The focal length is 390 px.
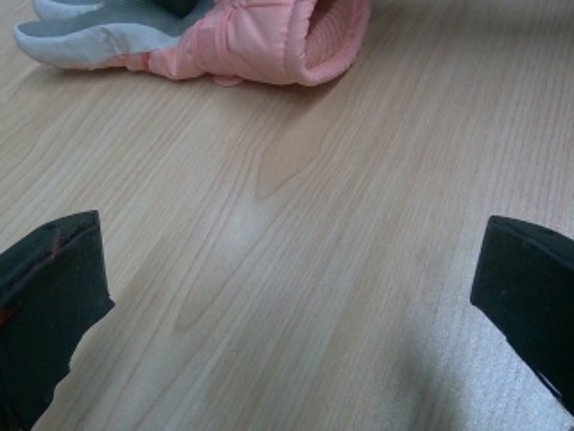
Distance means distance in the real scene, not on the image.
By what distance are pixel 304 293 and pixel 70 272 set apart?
0.078 meters

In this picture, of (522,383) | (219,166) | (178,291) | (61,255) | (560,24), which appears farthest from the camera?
(560,24)

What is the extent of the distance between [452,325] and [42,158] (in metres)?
0.195

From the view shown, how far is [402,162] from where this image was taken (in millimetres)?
161

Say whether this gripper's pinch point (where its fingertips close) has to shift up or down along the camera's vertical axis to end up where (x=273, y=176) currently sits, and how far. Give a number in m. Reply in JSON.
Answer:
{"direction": "up", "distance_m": 0.024}

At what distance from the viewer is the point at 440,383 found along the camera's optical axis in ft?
0.377

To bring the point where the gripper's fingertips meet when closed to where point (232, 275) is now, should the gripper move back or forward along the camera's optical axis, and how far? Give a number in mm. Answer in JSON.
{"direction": "forward", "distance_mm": 26}

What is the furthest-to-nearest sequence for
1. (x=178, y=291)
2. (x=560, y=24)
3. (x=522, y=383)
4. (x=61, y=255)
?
(x=560, y=24) → (x=178, y=291) → (x=522, y=383) → (x=61, y=255)

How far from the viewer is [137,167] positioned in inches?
6.90

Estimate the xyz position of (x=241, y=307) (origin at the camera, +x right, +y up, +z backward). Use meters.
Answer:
(-0.016, -0.032, -0.132)

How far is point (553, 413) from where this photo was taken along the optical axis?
0.109 m

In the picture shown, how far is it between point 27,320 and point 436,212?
13.1 cm

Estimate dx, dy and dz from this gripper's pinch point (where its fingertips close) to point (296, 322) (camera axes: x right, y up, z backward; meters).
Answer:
(0.004, -0.027, -0.014)

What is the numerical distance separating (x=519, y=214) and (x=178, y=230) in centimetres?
12.5

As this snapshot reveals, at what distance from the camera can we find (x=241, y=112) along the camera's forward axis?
7.41 inches

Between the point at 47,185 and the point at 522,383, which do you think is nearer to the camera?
the point at 522,383

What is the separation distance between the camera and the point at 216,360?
0.405 feet

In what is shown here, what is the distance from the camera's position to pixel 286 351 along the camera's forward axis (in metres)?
0.123

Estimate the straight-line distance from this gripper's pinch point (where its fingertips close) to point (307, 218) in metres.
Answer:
0.038

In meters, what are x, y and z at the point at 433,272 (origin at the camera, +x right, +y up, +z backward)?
(0.048, -0.019, -0.134)

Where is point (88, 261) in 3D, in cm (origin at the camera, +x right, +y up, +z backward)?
(-4.3, -1.0, -8.1)

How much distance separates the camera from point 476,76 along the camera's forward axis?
0.606 feet

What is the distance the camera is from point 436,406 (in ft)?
0.367

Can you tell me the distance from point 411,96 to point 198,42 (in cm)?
10.4

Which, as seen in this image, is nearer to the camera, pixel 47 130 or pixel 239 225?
pixel 239 225

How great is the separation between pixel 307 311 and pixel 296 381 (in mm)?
22

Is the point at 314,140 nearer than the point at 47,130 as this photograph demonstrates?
Yes
